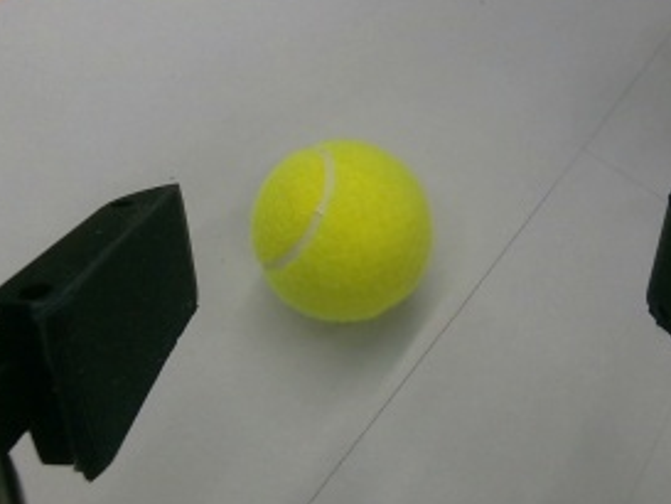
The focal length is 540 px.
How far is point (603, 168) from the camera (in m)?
0.276
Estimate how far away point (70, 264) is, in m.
0.070
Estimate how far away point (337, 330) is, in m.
0.217
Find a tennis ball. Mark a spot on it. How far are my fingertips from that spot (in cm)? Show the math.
Where the fingertips would meet: pixel (411, 235), depth ≈ 10.8 cm
Tennis ball: pixel (340, 215), depth ≈ 17.0 cm
Ahead = object depth − fingertip depth = 17.0 − 10.8 = 6.2 cm
Right of the fingertips ≈ -2.0 cm
Down from the fingertips ≈ -0.9 cm
Straight-line distance = √(ahead² + right² + down²) = √(6.2² + (-2.0)² + (-0.9)²) = 6.6 cm
